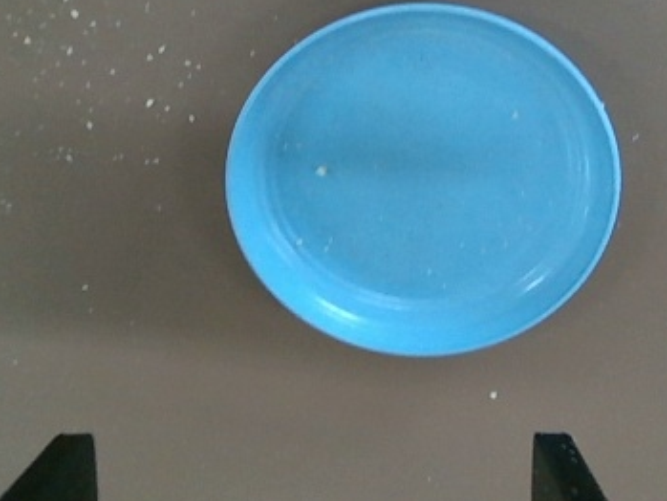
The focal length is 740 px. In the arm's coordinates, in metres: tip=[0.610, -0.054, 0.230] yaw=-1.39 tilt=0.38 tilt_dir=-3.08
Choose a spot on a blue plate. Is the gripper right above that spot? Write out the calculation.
Blue plate: pixel (425, 178)
Spot straight below the gripper: (362, 85)
Gap right in the picture ≈ 0.032 m
Gap up in the picture ≈ -0.052 m
Picture right, in the arm's axes = (cos(yaw), sin(yaw)) = (cos(-1.39), sin(-1.39)) = (0.180, -0.984)
Picture up, in the arm's axes = (-sin(yaw), cos(yaw)) = (0.984, 0.180)
Move = gap right · picture right + gap up · picture up = 0.032 · (0.180, -0.984) + (-0.052) · (0.984, 0.180) = (-0.045, -0.041) m
Goal = tip + move = (0.610, -0.054) + (-0.045, -0.041) = (0.565, -0.095) m
Distance to move = √((-0.045)² + (-0.041)²) = 0.061 m
Lined up (within 0.02 m)? 0.061 ≥ 0.02, so no
